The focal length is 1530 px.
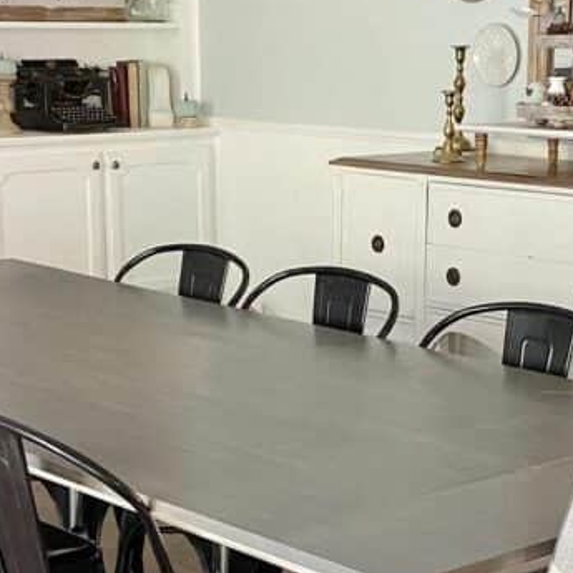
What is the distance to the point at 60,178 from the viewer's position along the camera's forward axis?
5689 mm

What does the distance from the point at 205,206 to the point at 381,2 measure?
1.24 metres

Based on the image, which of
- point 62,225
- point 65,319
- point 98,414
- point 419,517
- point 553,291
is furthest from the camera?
point 62,225

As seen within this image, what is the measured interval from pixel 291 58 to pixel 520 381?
10.3 feet

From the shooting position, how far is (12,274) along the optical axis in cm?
397

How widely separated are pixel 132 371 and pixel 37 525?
2.30ft

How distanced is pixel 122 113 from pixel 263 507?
411cm

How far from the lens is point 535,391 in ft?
8.98

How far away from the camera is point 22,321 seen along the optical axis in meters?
3.35

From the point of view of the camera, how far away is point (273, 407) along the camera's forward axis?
8.62 feet

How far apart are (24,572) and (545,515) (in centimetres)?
76

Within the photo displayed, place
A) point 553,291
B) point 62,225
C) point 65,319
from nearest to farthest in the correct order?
1. point 65,319
2. point 553,291
3. point 62,225

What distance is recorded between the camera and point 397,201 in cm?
457

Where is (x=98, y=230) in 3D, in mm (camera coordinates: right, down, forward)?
(-707, -215, 5820)

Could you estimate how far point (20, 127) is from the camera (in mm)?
5759

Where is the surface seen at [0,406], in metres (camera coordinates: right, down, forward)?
(-0.48, 0.20, 2.63)

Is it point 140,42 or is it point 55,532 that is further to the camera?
point 140,42

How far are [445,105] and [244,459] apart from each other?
111 inches

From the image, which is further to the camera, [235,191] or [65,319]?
[235,191]

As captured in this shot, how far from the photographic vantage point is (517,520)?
205 cm

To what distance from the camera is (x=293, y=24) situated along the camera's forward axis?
18.7 feet

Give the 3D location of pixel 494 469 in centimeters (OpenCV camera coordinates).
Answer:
(31, 27, 228)

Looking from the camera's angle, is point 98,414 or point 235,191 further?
point 235,191
